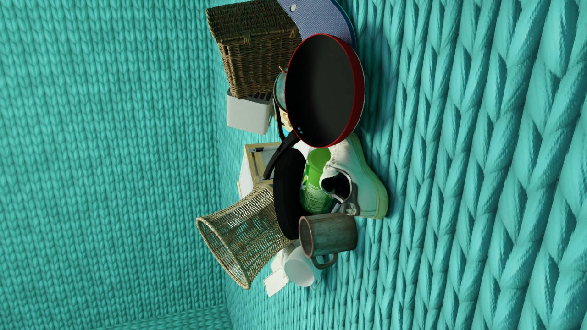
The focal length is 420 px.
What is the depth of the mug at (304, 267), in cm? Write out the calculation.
Edges: (289, 255), (314, 283)
Real span ≈ 9.9 cm
Apparent span = √((314 - 289)² + (283 - 255)²) = 38 px
Depth = focal length · real span / apparent span = 420 · 9.9 / 38 = 109.4 cm
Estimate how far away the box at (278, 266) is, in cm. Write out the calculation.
Edges: (293, 242), (269, 297)
Real span ≈ 17.7 cm
Apparent span = √((293 - 269)² + (297 - 242)²) = 60 px
Depth = focal length · real span / apparent span = 420 · 17.7 / 60 = 123.9 cm
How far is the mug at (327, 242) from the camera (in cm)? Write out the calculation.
Edges: (299, 239), (357, 239)
Real span ≈ 12.6 cm
Apparent span = 357 - 299 = 58 px
Depth = focal length · real span / apparent span = 420 · 12.6 / 58 = 91.2 cm
